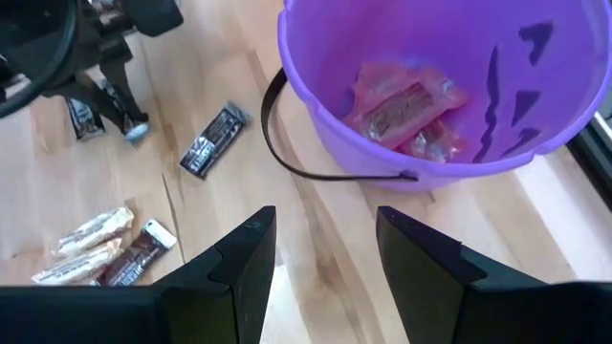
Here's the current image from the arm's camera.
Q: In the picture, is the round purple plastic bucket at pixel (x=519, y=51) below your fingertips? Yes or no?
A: No.
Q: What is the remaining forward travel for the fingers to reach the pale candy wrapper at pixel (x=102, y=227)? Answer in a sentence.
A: Looking down the gripper's axis, the fingertips are behind the pale candy wrapper at pixel (x=102, y=227) by 15.1 cm.
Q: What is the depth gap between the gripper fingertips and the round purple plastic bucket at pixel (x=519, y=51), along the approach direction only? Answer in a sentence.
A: Only counting the approach direction, the round purple plastic bucket at pixel (x=519, y=51) is forward of the fingertip plane by 14.2 cm.
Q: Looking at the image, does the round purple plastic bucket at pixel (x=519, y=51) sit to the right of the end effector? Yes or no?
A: Yes.
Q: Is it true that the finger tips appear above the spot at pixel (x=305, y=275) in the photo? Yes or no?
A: Yes.
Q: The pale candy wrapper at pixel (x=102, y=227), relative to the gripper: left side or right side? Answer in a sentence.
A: To reach the pale candy wrapper at pixel (x=102, y=227), the hand has to go left.
